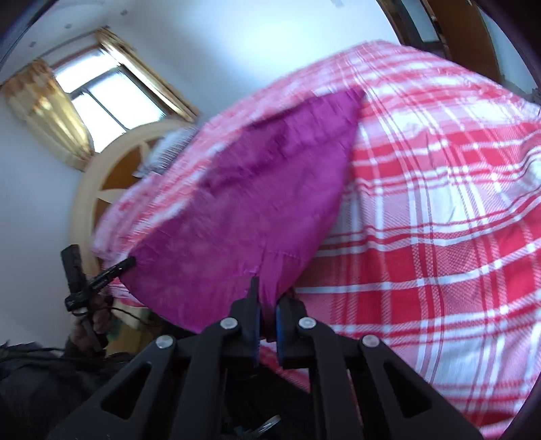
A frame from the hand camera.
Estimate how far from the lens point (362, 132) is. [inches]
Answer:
Around 9.9 inches
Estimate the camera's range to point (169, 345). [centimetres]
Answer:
Around 6.0 centimetres
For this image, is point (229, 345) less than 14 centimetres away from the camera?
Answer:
Yes
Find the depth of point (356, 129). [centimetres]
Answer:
Around 25.4 centimetres
